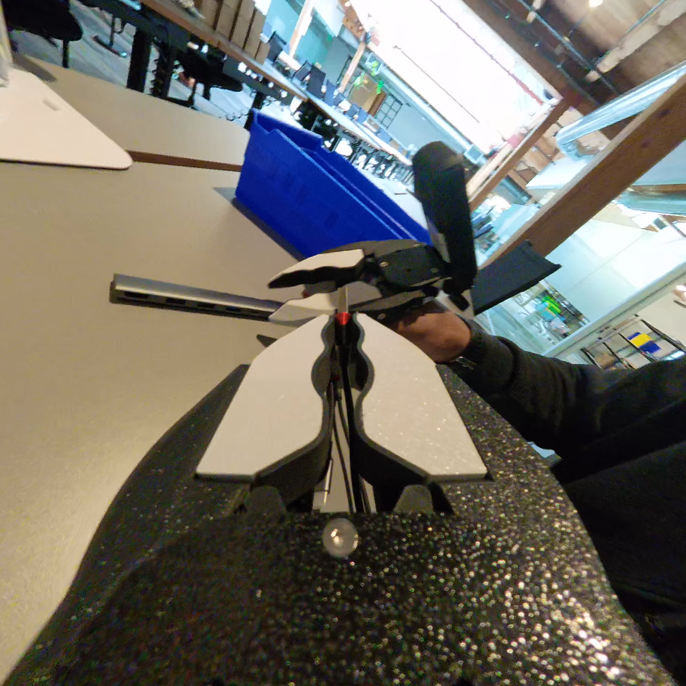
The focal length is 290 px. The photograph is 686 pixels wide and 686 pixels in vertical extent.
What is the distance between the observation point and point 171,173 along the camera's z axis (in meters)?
0.34

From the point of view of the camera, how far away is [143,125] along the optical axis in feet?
1.22

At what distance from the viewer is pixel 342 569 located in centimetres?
4.6

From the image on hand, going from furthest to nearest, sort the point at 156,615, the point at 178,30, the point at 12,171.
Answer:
the point at 178,30 → the point at 12,171 → the point at 156,615

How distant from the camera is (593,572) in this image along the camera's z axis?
49 mm

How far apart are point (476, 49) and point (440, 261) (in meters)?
7.04

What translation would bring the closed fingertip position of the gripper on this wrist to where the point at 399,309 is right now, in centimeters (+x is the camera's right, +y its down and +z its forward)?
(4.5, -1.7, 8.3)

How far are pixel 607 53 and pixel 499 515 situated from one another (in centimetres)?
631.8

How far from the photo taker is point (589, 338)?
268.3 centimetres

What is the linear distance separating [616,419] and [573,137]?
19.982 feet

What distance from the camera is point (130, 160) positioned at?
296 mm

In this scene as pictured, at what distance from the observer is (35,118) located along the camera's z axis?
25.5cm

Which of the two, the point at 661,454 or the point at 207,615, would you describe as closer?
the point at 207,615

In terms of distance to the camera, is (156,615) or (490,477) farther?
(490,477)

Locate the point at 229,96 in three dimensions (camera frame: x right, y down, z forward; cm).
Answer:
(-151.3, -327.5, 382.7)

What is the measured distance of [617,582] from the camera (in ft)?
0.76

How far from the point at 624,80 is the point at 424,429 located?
652.0 cm

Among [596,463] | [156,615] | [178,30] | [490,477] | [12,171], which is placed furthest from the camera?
[178,30]

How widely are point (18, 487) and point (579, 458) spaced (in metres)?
0.45

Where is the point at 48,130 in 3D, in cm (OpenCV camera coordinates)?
(-26.0, -18.8, 25.4)

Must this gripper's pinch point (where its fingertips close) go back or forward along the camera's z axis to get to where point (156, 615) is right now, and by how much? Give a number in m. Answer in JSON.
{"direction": "back", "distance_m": 0.103}

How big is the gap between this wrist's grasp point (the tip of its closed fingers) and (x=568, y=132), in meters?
6.37

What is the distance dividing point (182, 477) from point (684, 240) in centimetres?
415.9

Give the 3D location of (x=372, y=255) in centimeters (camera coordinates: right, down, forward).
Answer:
(2.8, -8.2, 26.9)

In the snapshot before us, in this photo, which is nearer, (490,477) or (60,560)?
(490,477)

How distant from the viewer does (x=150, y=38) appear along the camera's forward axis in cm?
162.6

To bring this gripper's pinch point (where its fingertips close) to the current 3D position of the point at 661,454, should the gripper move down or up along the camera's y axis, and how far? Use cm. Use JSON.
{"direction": "down", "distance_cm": 10.8}
